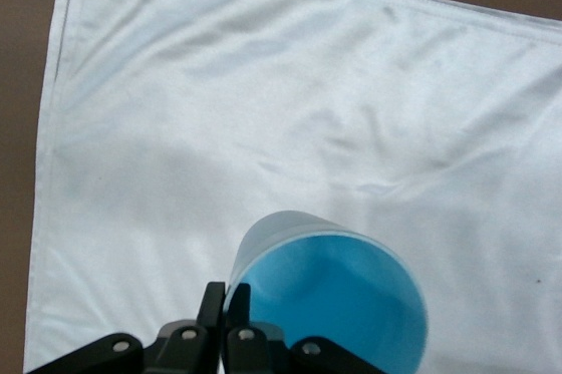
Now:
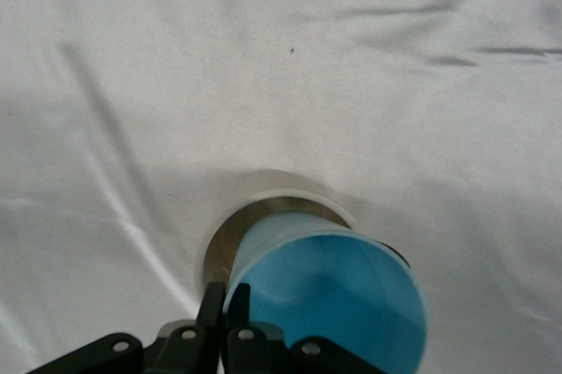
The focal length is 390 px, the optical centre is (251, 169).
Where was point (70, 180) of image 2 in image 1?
hidden
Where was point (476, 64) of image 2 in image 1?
out of view
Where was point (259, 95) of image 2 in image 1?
[506, 313]
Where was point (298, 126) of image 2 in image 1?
[536, 336]
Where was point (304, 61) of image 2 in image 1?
[547, 289]
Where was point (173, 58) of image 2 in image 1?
[440, 285]
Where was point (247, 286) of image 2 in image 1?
on the gripper
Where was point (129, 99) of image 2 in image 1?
hidden
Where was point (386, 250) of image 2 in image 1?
moved
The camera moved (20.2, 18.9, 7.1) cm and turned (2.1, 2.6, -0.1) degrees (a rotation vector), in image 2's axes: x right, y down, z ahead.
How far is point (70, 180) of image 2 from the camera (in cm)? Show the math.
In image 1: hidden, so can't triangulate
Estimated depth ≈ 28.0 cm
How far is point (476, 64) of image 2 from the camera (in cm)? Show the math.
In image 1: out of view, so can't triangulate
Estimated depth ≈ 26.6 cm
